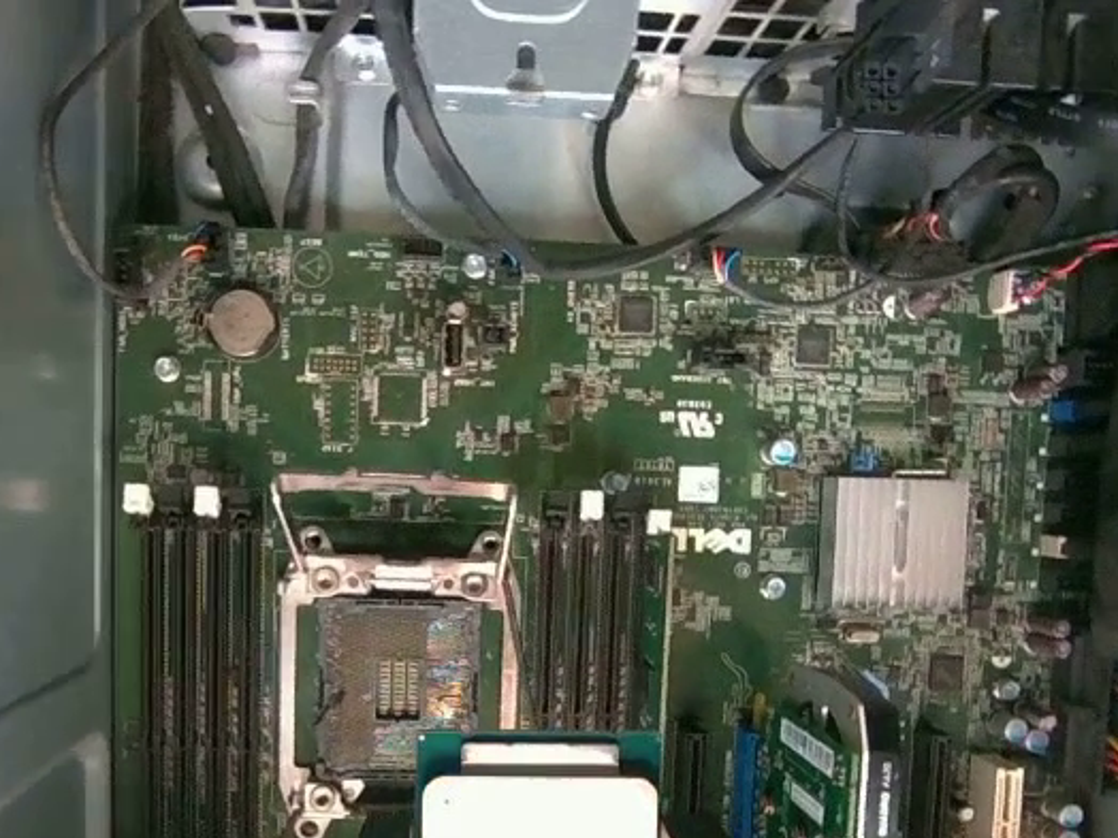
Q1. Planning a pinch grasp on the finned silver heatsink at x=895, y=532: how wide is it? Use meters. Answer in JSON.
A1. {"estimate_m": 0.047}

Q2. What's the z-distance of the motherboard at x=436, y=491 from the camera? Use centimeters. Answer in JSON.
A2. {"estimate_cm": 27.0}

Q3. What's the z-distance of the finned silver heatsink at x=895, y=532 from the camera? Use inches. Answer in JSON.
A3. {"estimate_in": 10.6}

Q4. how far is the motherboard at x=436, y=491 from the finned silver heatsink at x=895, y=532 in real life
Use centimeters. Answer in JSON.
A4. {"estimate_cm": 14.8}

